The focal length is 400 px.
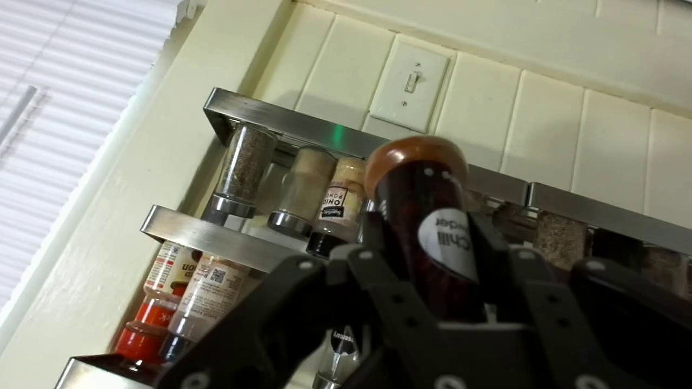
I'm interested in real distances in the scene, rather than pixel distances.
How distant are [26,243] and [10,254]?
0.064 ft

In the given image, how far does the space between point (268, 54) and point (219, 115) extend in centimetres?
15.0

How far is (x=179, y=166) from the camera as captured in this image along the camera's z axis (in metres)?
0.421

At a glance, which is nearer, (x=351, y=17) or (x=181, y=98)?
(x=181, y=98)

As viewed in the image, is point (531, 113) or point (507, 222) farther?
point (531, 113)

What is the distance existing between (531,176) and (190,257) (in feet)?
1.247

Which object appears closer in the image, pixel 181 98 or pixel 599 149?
pixel 181 98

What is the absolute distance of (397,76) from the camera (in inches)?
19.49

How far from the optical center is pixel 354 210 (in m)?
0.385

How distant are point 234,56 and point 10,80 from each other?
0.347 m

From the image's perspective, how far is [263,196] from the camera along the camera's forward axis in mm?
432

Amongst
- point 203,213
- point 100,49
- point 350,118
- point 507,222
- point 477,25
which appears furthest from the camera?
point 100,49

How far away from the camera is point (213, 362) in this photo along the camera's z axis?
3.23 inches

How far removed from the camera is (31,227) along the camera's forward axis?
0.488 metres

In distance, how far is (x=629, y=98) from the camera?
505 millimetres

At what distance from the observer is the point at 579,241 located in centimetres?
35.4

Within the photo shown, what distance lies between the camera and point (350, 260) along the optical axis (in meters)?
0.124

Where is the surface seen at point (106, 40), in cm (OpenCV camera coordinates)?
(-35.9, -23.1, 58.7)

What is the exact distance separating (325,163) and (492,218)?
0.191m

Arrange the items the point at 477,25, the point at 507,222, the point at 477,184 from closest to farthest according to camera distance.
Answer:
the point at 477,184, the point at 507,222, the point at 477,25

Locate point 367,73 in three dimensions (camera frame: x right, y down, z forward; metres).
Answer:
(0.023, -0.154, 0.498)

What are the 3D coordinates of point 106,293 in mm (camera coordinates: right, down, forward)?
(-227, 91, 371)

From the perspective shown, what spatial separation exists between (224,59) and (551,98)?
1.336ft
